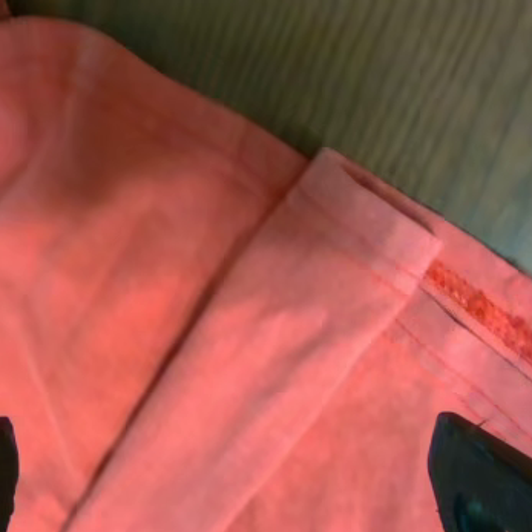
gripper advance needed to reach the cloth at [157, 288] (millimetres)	89
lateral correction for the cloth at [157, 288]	left
